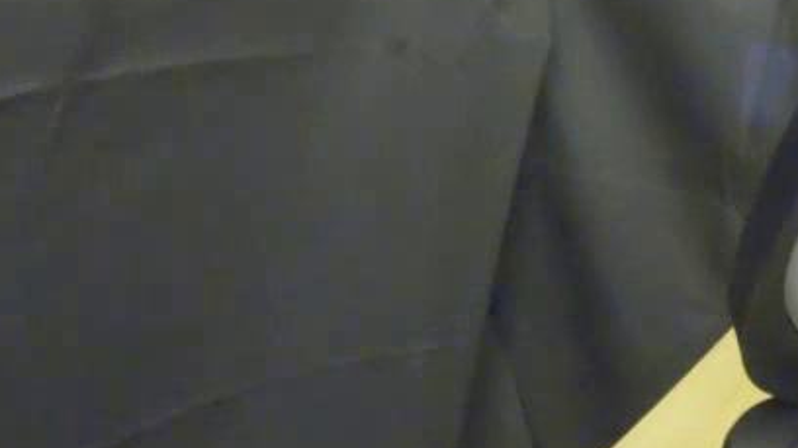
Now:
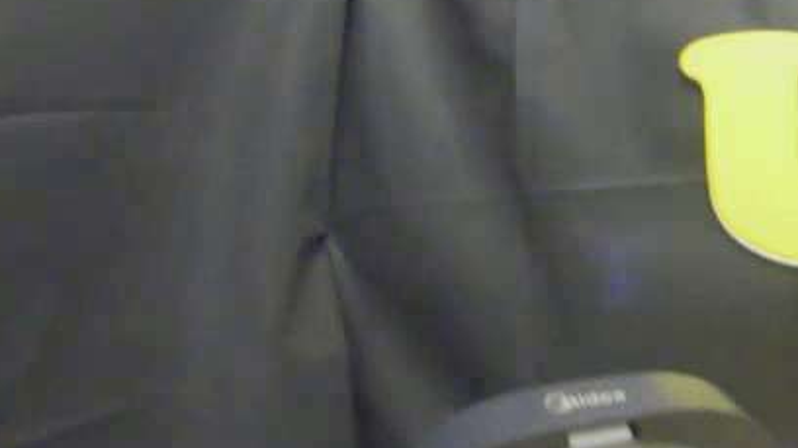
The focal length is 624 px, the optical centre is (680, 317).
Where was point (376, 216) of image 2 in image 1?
out of view
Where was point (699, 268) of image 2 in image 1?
out of view
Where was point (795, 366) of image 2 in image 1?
out of view
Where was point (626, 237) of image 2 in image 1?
out of view
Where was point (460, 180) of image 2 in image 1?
out of view
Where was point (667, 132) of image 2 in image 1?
out of view
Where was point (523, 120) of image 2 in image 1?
out of view
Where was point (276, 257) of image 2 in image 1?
out of view
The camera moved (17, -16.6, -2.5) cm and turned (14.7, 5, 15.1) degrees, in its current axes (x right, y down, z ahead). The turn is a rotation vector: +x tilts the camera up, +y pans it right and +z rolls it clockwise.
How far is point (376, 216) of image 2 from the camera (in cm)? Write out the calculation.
Match in image 1: out of view, so can't triangulate
Estimated depth ≈ 79.9 cm
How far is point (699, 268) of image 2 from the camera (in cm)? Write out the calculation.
Match in image 1: out of view, so can't triangulate
Estimated depth ≈ 75.9 cm
